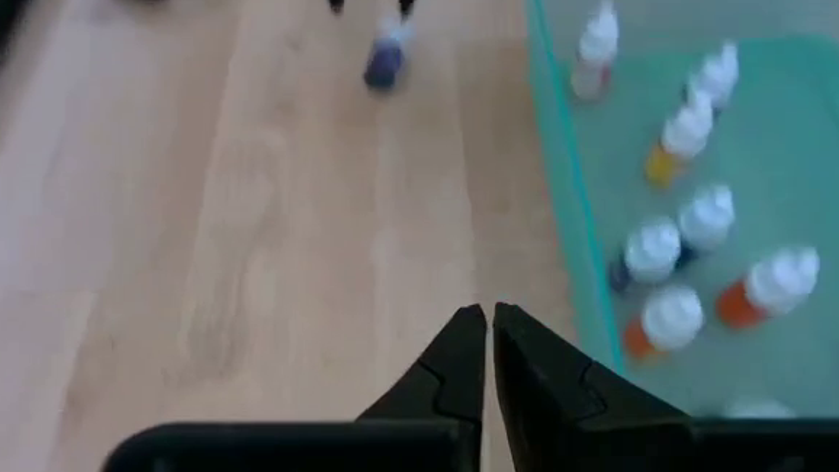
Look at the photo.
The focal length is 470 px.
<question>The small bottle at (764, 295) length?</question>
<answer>4.3 centimetres.</answer>
